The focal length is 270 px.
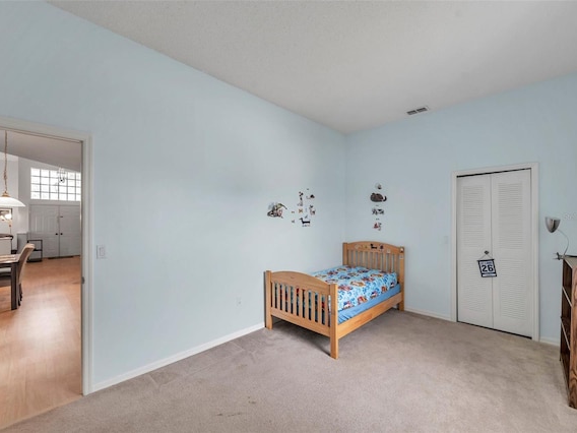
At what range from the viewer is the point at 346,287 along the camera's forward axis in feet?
10.6

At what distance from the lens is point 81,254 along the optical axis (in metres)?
2.08

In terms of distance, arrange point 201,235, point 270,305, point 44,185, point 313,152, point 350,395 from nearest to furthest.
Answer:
point 350,395
point 201,235
point 270,305
point 313,152
point 44,185

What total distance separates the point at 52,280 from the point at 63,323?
3.25 meters

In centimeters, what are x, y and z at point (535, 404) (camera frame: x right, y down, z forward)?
(187, 142, 213)

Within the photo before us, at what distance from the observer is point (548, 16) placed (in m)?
2.15

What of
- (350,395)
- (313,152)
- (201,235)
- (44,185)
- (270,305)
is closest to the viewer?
(350,395)

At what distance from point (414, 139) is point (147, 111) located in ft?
12.0

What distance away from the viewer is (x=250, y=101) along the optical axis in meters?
3.32

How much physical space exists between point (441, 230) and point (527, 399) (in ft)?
7.01

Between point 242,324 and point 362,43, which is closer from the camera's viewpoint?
point 362,43

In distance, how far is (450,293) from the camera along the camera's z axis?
3818mm

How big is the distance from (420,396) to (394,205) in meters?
2.76

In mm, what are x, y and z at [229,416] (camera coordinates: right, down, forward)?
(-432, 1426, 1883)

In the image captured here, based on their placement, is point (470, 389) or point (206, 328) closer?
point (470, 389)

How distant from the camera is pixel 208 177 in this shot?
2868 mm

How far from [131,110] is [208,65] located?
92 centimetres

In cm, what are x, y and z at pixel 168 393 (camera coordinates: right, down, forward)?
(-98, 143, 210)

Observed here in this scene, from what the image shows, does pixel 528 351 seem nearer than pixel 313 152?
Yes

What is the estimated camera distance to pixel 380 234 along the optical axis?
14.7 ft

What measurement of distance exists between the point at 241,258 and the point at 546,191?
3.57m

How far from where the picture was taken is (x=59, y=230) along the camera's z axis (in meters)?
8.73

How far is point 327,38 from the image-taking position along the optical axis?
2.31 metres
